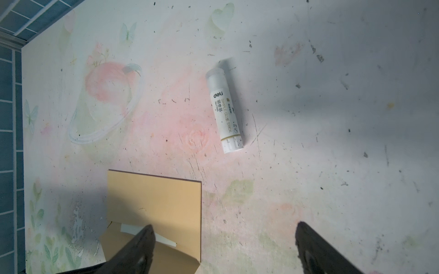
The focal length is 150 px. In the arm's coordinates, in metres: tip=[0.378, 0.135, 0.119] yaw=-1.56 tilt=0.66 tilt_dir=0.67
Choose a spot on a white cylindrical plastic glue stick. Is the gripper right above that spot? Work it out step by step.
White cylindrical plastic glue stick: at (224, 106)
Where the gripper would land: (258, 190)
Offset right in the image ~ -0.032 m
Offset up in the image ~ 0.094 m
Image right, in the arm's axes = (cos(yaw), sin(yaw)) = (cos(-1.56), sin(-1.56)) = (0.011, -1.000)
Image up, in the arm's axes = (-sin(yaw), cos(yaw)) = (1.000, 0.011)
Move = offset right * image right + offset up * image up = -0.032 * (0.011, -1.000) + 0.094 * (1.000, 0.011) = (0.094, 0.033) m
New position = tip + move = (0.378, 0.135) + (0.094, 0.033) = (0.472, 0.168) m
Length of the move = sqrt(0.094**2 + 0.033**2) = 0.100 m
Lined up (within 0.02 m)? 0.100 >= 0.02, so no
